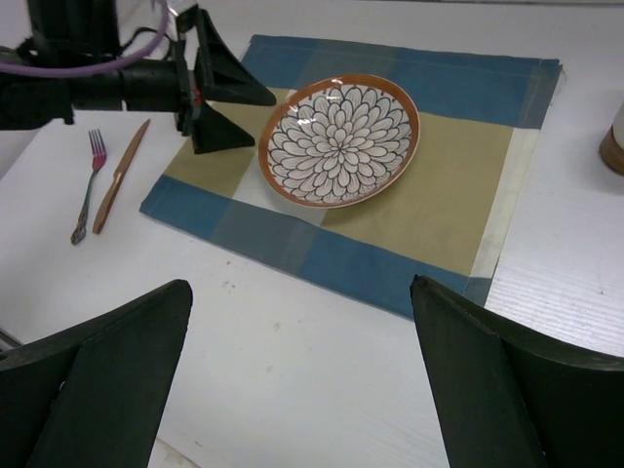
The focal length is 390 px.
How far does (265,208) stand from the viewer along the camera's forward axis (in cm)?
49.8

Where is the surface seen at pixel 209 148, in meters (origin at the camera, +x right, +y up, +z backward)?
(-0.134, 0.113, -0.493)

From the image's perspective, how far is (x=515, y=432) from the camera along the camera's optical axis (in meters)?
0.073

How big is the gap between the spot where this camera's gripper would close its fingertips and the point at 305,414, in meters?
0.281

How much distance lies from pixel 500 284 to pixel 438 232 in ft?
0.269

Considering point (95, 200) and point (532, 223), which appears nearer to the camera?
point (532, 223)

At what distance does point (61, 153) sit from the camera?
0.677 meters

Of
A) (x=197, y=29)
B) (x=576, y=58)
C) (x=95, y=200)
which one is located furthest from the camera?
(x=95, y=200)

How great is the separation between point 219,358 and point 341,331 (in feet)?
0.468

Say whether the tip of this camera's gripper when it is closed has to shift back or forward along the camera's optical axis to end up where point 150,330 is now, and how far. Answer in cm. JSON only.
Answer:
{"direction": "back", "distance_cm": 3.6}

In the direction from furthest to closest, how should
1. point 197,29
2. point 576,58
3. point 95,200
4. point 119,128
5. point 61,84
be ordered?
point 119,128 > point 95,200 > point 576,58 > point 197,29 > point 61,84

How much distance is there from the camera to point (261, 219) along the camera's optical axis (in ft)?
1.611

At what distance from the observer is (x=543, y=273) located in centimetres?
37.6

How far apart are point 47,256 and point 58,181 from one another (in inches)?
5.71

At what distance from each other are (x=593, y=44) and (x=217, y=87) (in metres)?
0.460

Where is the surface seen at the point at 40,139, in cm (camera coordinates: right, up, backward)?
(-51.3, 18.2, -71.4)

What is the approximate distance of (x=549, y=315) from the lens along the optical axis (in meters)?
0.358

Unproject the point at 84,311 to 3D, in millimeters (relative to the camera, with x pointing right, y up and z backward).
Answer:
(-309, -101, -514)

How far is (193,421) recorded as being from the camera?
0.409m

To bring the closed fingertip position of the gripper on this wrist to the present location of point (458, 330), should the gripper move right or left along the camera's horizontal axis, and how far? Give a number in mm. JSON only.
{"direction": "right", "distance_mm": 44}

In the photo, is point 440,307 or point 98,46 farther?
point 98,46

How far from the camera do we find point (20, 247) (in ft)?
1.979

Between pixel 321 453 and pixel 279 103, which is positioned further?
pixel 279 103

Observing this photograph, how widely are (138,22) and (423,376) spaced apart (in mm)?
867

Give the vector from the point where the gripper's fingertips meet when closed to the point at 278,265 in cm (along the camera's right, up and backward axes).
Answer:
(-3.7, -1.5, -30.9)

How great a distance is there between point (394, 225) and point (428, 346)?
31.7cm

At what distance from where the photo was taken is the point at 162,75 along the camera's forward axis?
0.407 metres
